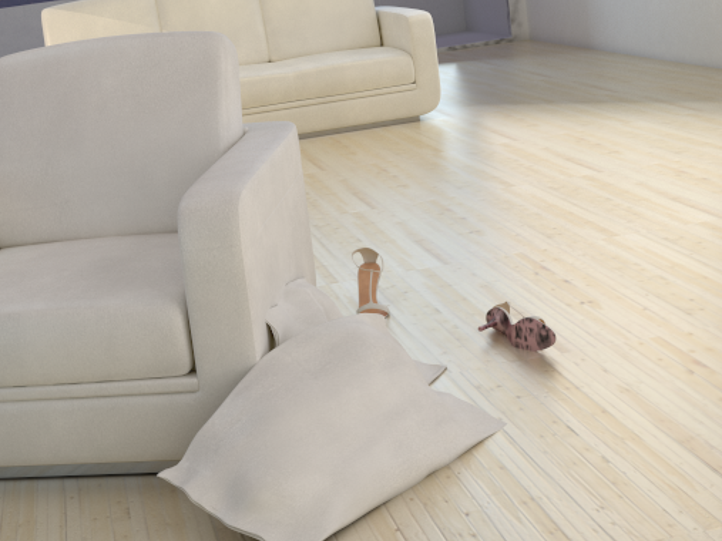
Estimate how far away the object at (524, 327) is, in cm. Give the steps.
Edge pixels: (486, 314), (553, 344)
True size ≈ 18.0 cm
Size in pixels = √((553 - 486)² + (344 - 314)²) = 73 px
Focal length ≈ 1260 px
Distance from the camera = focal length · true size / size in pixels = 1260 · 18.0 / 73 = 310.7 cm
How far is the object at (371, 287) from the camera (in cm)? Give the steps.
Edge pixels: (367, 247), (373, 313)
True size ≈ 18.5 cm
Size in pixels = √((373 - 367)² + (313 - 247)²) = 66 px
Distance from the camera = focal length · true size / size in pixels = 1260 · 18.5 / 66 = 353.2 cm
